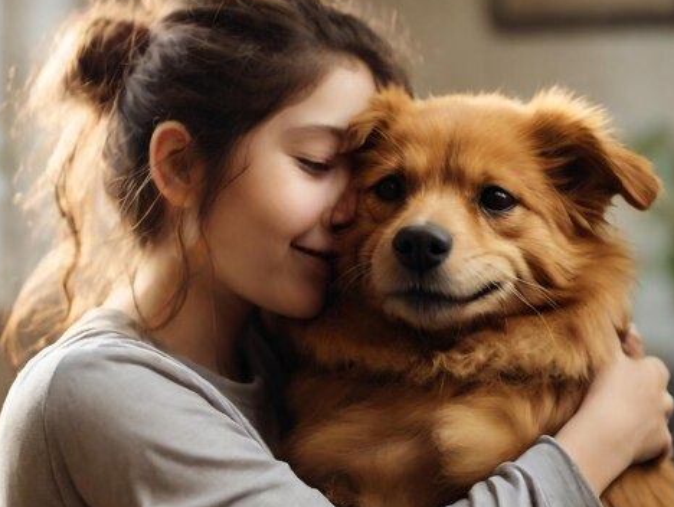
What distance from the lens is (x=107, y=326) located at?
4.59 feet

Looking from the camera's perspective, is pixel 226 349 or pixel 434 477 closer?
pixel 434 477

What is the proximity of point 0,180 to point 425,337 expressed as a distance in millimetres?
2457

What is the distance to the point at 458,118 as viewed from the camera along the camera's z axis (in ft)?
4.89

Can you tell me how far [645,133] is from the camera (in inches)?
200

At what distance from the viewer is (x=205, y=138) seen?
148 cm

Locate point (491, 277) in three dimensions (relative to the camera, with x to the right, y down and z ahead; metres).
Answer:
(0.19, 0.03, 1.38)

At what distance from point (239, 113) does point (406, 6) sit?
4.05 meters

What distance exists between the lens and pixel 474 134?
57.8 inches

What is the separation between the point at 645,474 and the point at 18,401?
778mm

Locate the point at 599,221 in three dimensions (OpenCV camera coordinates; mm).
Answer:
(359, -44, 1518)

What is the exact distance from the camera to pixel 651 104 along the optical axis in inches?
203

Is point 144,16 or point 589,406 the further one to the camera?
point 144,16

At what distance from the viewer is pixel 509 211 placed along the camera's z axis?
4.71 feet

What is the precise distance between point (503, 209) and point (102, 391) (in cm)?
55

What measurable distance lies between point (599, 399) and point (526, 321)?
0.13m

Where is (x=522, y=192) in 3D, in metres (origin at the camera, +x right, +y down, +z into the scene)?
(0.24, -0.08, 1.44)

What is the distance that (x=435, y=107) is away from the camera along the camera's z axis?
1.54 meters

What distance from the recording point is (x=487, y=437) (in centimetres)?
131

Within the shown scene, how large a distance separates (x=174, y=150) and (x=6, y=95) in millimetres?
2282
